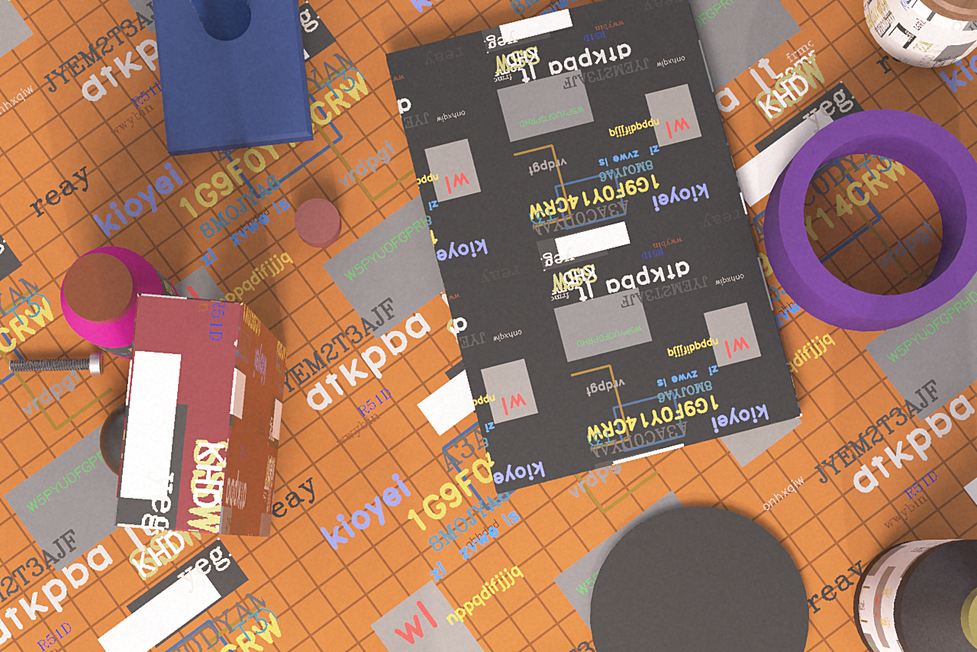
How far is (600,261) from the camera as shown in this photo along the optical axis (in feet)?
3.148

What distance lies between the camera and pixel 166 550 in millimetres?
954

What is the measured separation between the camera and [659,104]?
0.968 metres

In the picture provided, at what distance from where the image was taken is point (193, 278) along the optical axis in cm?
96.8

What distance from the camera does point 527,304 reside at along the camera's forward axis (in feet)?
3.139

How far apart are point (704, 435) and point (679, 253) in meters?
0.088

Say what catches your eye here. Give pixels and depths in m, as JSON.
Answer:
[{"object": "bolt", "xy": [62, 364], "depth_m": 0.955}, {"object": "box", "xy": [201, 418], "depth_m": 0.770}]

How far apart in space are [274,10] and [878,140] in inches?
11.67

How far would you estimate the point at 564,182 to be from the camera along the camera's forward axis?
963mm

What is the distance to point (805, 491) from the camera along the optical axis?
3.149 feet

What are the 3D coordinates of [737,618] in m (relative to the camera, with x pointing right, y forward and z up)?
(0.118, 0.949, -0.139)

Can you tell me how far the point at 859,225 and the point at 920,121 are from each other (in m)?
0.066

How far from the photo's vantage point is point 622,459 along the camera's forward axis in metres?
0.949

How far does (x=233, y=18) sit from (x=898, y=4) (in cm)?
30.9

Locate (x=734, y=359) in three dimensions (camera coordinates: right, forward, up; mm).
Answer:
(118, 955, -16)
